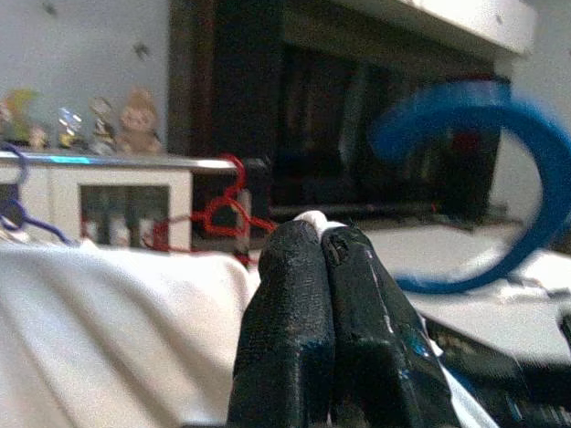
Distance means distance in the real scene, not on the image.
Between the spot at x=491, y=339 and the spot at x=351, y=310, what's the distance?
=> 50.9 cm
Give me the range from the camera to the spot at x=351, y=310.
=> 6.3 cm
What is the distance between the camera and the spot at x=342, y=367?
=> 6.0 cm
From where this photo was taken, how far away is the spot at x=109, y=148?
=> 106.2 cm
